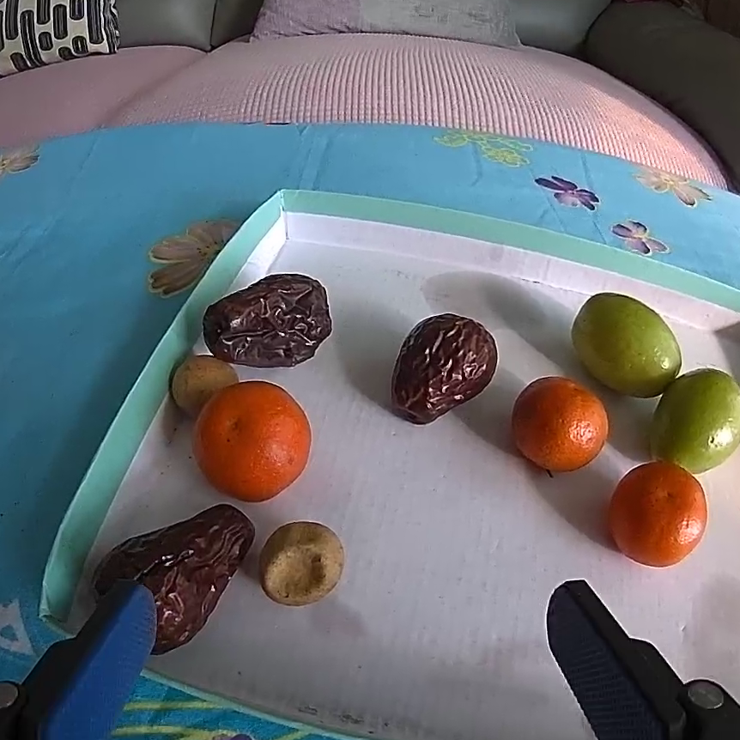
The real width of the small tan fruit at (305,555) is roughly 1.0 inches.
A string stretched from the tray at (428,652) to the small tan fruit at (305,555) would measure 1.9 inches.
